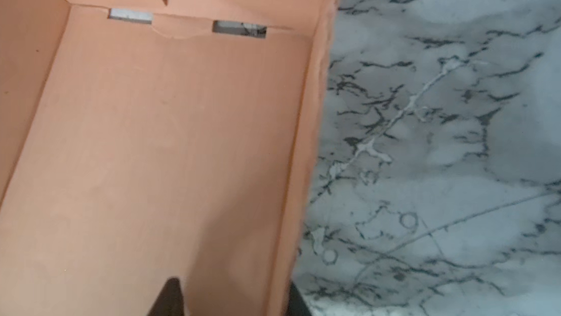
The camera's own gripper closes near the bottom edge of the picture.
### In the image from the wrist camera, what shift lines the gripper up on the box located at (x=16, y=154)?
The planar move that aligns the end effector with the box is 81 mm to the left and 17 mm up.

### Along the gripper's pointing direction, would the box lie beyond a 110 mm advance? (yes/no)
No

